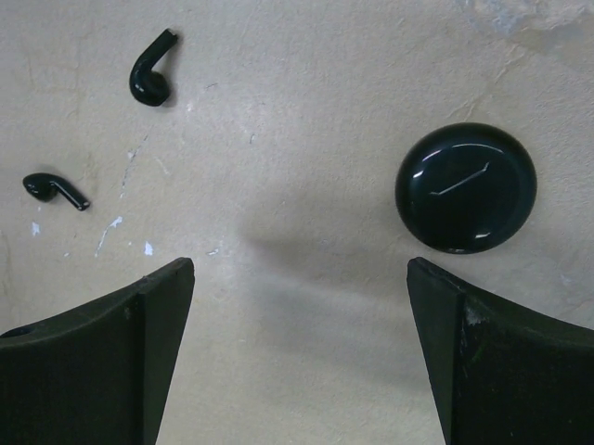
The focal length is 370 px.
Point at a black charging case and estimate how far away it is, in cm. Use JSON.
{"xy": [467, 186], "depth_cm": 12.8}
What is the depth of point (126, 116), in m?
0.171
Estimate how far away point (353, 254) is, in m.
0.165
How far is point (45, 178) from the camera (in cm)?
18.3
